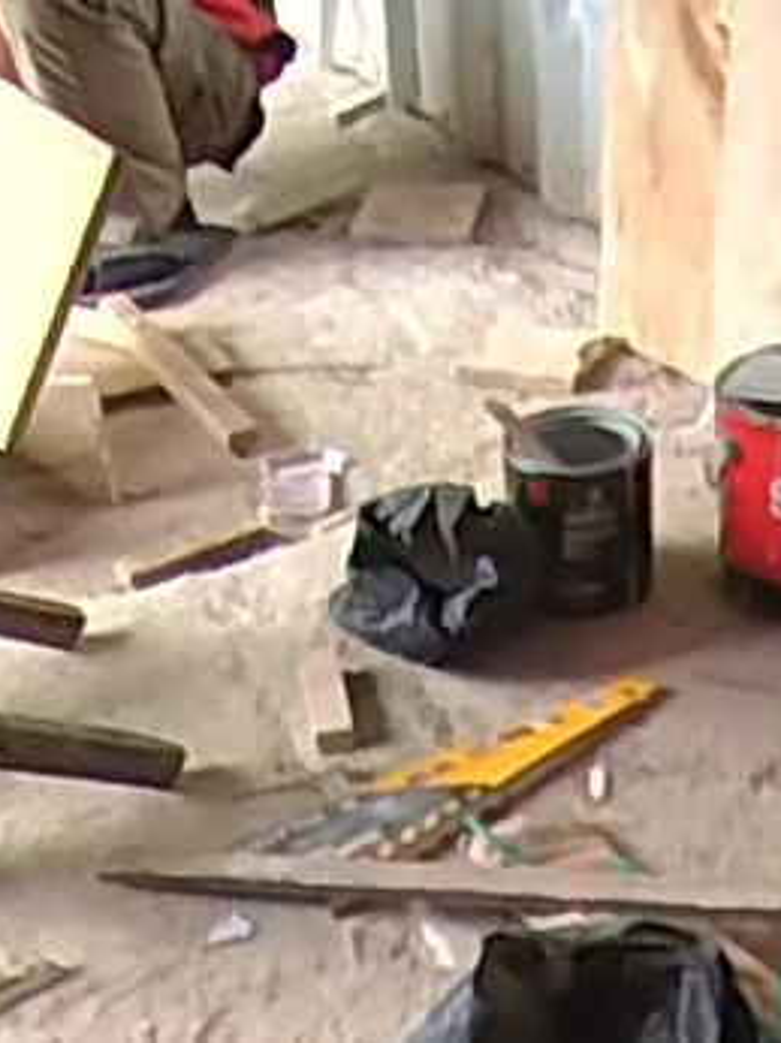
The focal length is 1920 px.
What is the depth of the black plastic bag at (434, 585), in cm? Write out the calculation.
Edge pixels: (329, 595), (539, 594)
Real size ≈ 14.7 cm
Size in pixels = √((539 − 329)² + (595 − 594)²) = 210 px
Distance from the camera = focal length × real size / size in pixels = 1920 × 14.7 / 210 = 134.4 cm
